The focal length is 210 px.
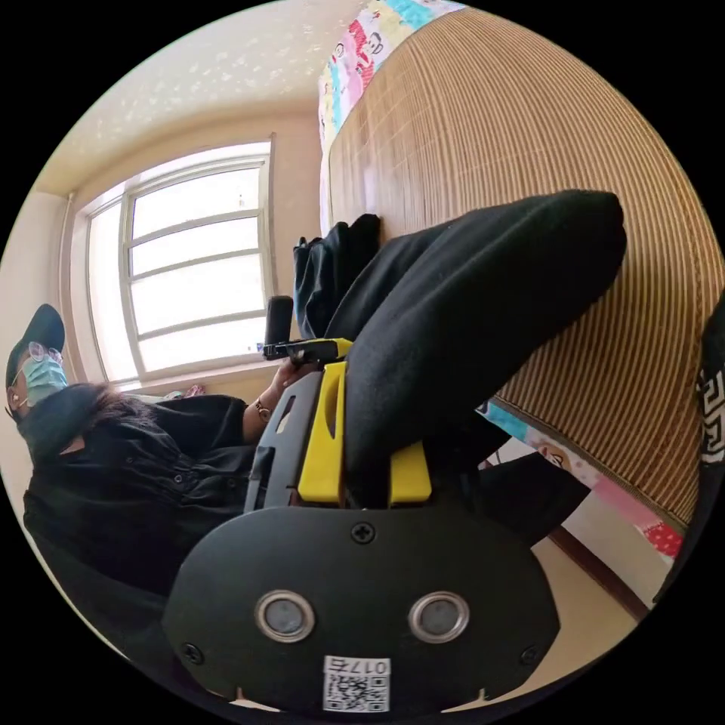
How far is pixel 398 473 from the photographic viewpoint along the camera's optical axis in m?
0.066

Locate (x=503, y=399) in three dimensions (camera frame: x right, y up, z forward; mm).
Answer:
(160, -34, 215)

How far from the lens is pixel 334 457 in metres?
0.069

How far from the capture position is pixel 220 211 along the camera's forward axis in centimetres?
107.9

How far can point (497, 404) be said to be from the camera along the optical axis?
223mm

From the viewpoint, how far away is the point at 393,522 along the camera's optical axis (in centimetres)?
4.6

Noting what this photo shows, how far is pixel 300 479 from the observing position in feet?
0.208

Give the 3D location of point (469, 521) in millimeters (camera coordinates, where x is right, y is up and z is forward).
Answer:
(28, -41, 44)

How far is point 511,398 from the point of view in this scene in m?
0.204

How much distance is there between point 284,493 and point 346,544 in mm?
27

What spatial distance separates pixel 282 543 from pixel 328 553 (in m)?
0.012

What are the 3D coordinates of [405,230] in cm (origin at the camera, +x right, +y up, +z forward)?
(7.6, 25.8, 34.2)

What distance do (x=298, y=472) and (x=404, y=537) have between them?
0.040 m

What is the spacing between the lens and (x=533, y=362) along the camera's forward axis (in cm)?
17.4

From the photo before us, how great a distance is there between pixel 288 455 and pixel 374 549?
4.3 cm

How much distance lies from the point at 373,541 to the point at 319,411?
55mm

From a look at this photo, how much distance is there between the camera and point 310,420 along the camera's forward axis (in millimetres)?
83
